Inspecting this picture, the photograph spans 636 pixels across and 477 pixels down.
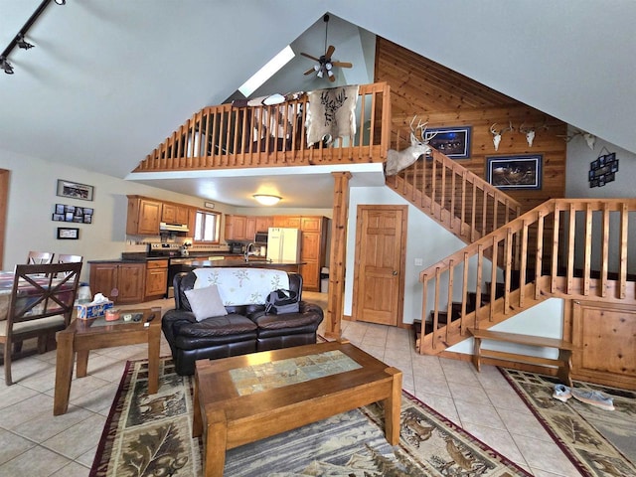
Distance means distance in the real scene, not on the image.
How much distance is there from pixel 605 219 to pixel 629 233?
4.00ft

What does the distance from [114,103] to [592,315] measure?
20.6 ft

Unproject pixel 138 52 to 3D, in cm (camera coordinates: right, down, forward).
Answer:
(-213, -221, 309)

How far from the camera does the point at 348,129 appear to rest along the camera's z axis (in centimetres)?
358

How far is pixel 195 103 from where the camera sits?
424 centimetres

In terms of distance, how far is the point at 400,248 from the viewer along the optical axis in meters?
4.39

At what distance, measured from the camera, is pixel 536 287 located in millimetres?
2889

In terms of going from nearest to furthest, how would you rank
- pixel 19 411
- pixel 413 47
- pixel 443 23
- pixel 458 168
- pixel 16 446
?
pixel 16 446, pixel 19 411, pixel 443 23, pixel 413 47, pixel 458 168

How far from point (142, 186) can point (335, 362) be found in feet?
17.3

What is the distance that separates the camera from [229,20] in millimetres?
3320

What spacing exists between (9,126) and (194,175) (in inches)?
86.2

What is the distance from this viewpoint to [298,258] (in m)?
6.86

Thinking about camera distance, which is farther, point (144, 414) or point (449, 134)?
point (449, 134)

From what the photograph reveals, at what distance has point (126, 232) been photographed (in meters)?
5.04

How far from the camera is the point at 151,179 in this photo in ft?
15.7

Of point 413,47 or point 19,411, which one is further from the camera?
point 413,47

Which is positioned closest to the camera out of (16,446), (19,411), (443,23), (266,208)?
(16,446)

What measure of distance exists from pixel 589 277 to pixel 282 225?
20.0 ft

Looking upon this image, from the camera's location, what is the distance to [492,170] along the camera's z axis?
5.17 m

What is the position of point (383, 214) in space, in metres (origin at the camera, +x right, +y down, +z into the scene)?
(1.13, -0.42, 4.50)

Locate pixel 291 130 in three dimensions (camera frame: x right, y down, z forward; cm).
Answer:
(-42, -172, 414)

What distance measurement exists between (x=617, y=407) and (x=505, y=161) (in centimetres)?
426

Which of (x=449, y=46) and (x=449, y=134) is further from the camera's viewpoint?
(x=449, y=134)
